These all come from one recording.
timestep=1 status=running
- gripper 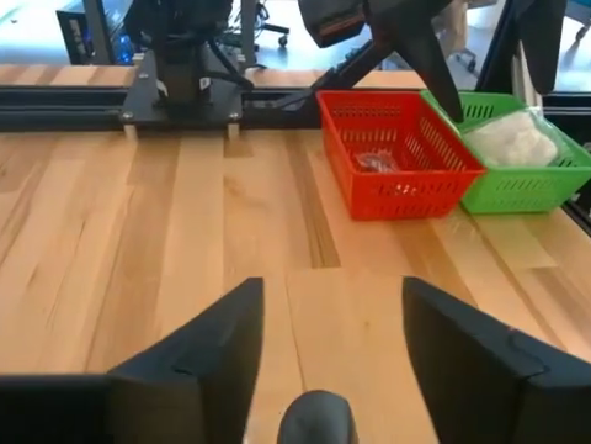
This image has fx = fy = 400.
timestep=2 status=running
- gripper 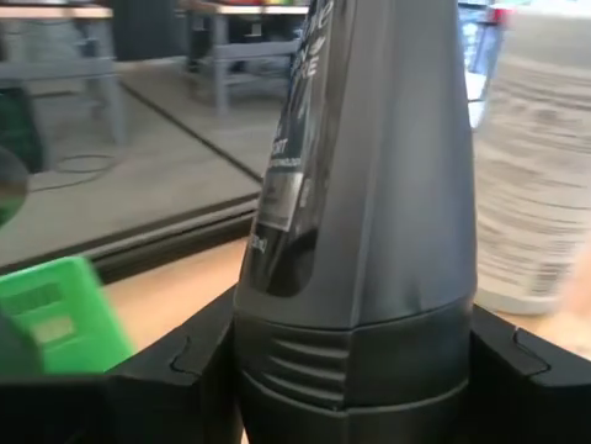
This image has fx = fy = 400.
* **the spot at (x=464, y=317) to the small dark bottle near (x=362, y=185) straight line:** 0.03 metres
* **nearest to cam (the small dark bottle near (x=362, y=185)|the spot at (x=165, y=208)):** The small dark bottle near (x=362, y=185)
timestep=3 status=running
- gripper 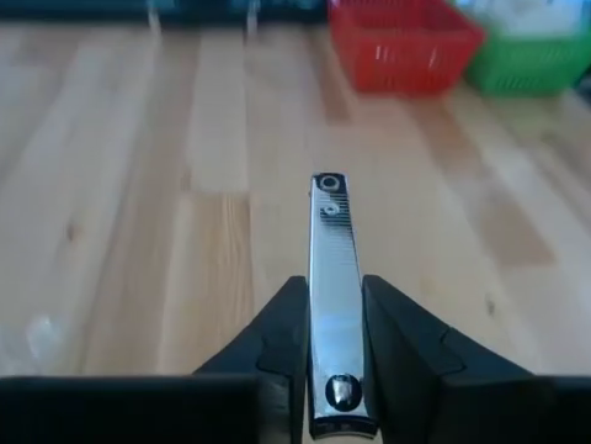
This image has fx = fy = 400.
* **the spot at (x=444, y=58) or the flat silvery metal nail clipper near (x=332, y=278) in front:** The flat silvery metal nail clipper near (x=332, y=278)
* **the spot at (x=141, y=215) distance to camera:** 0.24 metres
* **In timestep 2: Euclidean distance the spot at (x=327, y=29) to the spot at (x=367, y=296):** 0.04 metres
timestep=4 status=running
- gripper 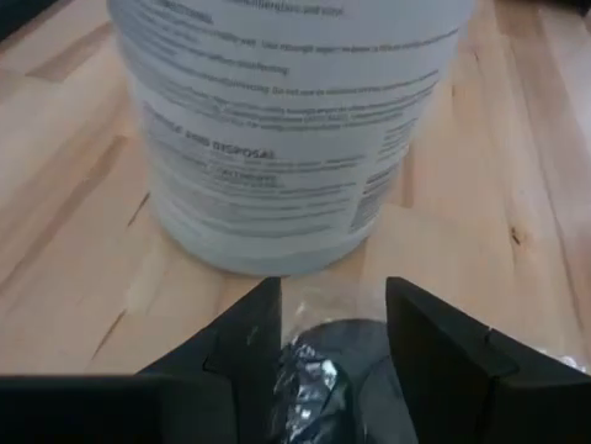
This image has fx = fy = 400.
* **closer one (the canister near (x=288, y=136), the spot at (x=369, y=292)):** The canister near (x=288, y=136)
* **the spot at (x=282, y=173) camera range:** 0.11 metres
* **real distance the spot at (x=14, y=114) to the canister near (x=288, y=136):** 0.17 metres
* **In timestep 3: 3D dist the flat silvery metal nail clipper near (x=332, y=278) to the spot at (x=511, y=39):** 0.33 metres
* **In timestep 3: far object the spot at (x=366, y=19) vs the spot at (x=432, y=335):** The spot at (x=366, y=19)
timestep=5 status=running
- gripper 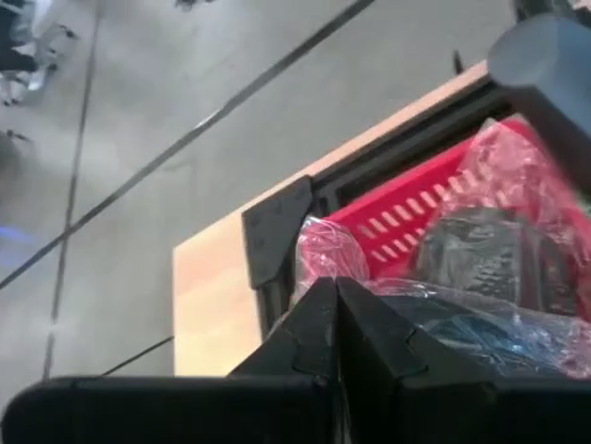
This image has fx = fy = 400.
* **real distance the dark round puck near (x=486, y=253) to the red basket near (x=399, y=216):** 0.05 metres
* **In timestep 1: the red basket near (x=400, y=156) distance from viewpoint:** 0.43 metres
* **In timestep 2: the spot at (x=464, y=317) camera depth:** 0.07 metres
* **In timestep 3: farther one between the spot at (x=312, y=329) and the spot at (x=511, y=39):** The spot at (x=511, y=39)
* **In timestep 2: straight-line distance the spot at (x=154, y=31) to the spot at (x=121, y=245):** 3.72 metres
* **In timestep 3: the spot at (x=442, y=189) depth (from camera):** 0.27 metres
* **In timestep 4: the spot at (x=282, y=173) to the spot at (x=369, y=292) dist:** 0.08 metres
